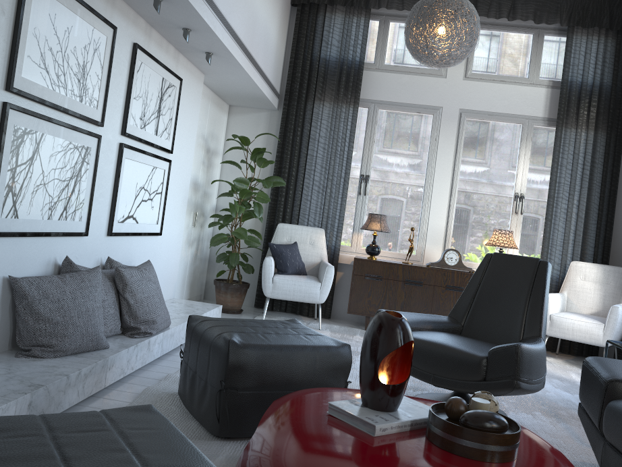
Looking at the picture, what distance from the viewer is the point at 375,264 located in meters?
5.11

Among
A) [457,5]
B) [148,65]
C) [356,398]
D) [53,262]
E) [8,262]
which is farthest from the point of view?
[457,5]

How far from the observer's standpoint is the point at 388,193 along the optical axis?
18.4 ft

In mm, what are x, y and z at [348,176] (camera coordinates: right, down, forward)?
(345, -526, 5491)

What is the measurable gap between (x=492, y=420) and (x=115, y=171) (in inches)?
97.7

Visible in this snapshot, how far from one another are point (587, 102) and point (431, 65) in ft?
6.68

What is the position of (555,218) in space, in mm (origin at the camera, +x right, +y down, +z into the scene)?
(2167, -130, 5295)

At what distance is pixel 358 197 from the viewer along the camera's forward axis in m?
5.61

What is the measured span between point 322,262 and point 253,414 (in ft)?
10.1

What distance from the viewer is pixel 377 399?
67.6 inches

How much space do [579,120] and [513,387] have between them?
3491 millimetres

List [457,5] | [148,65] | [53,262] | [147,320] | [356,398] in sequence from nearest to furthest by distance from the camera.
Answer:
[356,398]
[53,262]
[147,320]
[148,65]
[457,5]

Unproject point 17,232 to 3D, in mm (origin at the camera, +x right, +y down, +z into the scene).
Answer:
(-1207, -5, 2458)

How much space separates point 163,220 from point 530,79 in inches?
140

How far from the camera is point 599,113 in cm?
525

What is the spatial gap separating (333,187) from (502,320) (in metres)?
2.62

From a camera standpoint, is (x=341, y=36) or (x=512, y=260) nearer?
(x=512, y=260)

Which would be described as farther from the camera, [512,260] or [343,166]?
[343,166]

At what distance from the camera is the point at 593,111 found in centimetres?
525

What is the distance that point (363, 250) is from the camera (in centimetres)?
561

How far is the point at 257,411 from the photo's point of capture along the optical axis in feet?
7.56

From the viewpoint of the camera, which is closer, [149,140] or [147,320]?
[147,320]

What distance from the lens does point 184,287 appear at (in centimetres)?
516
